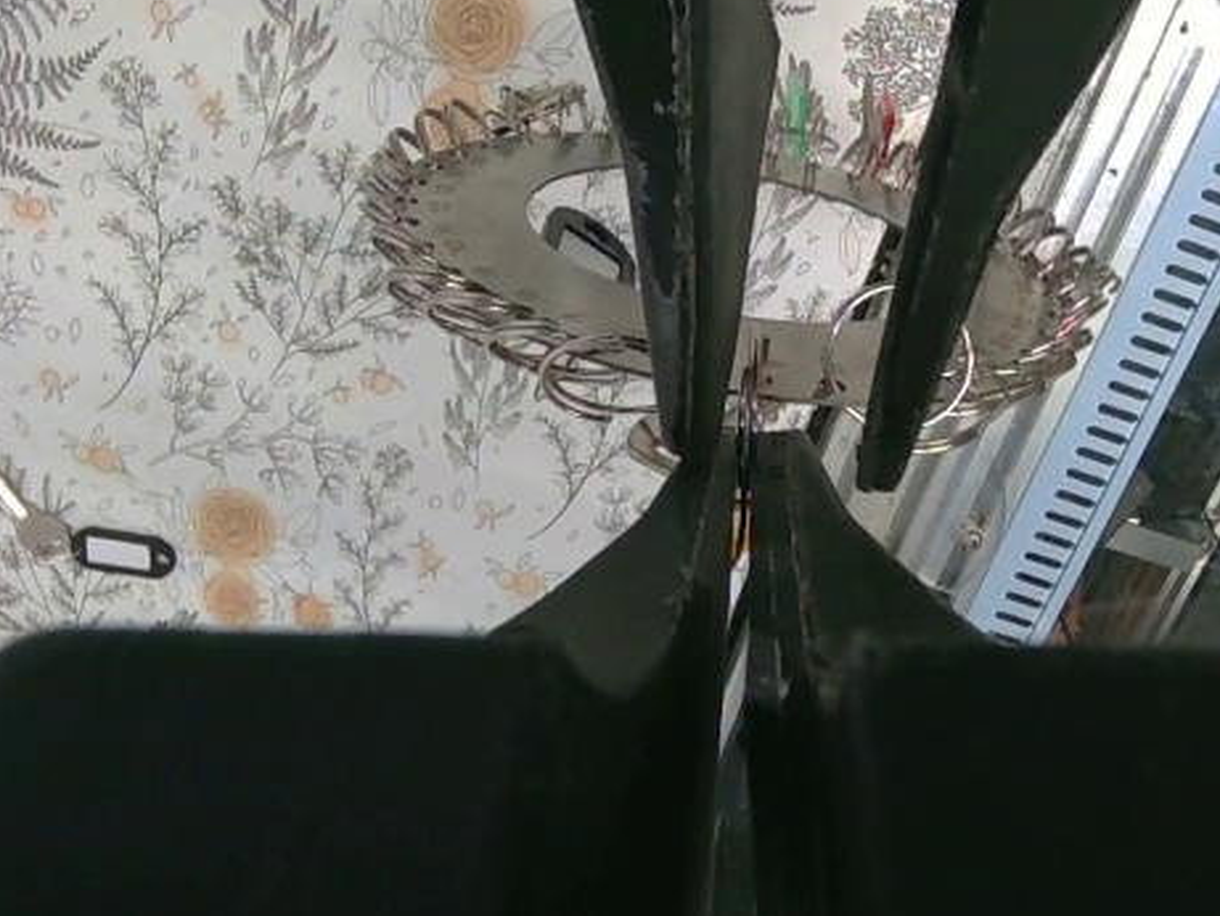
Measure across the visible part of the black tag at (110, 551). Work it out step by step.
Real span: about 4.8 cm
Endpoints: (73, 545), (175, 562)
Span in the image = sqrt((175 - 73)^2 + (562 - 545)^2) = 103 px
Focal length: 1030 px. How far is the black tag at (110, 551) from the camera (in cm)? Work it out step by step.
Depth = focal length * real span / span in the image = 1030 * 4.8 / 103 = 48.0 cm
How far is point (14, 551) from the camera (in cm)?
48.2
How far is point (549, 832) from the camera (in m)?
0.039
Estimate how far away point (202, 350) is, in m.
0.448
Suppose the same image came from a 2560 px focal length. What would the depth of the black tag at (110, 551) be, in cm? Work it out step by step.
Depth = focal length * real span / span in the image = 2560 * 4.8 / 103 = 119.3 cm
